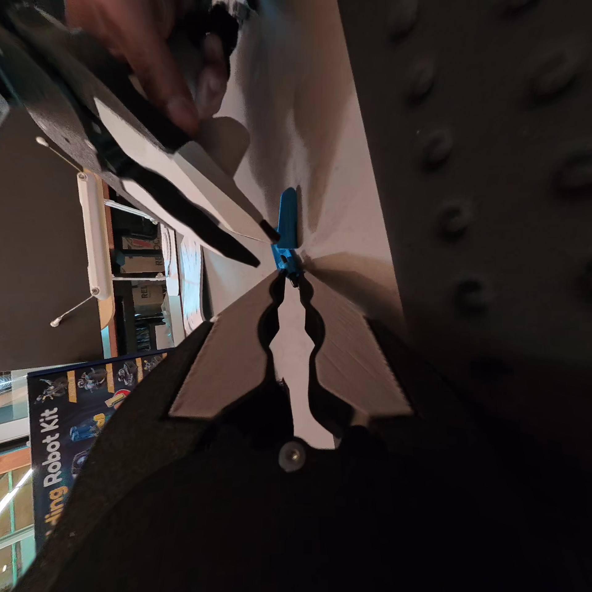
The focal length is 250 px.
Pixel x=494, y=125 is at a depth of 6.0 centimeters.
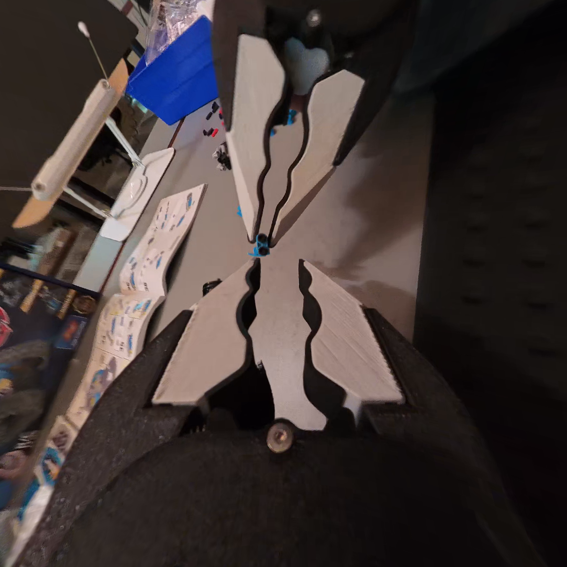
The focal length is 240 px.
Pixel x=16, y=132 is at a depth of 33.7 centimeters.
